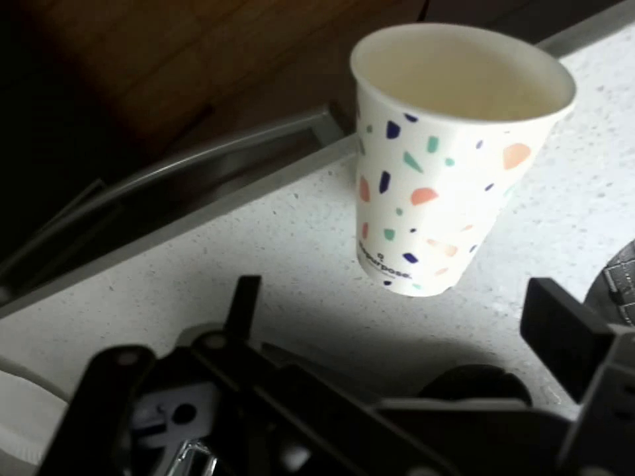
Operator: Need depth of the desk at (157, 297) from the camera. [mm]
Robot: 393 millimeters
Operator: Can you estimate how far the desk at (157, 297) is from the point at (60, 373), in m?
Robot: 0.208 meters
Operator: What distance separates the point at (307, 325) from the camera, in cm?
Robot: 37.2 centimeters
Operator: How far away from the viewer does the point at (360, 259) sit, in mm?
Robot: 259 millimeters
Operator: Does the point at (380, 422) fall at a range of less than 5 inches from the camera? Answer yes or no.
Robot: yes
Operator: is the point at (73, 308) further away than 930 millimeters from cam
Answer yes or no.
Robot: no
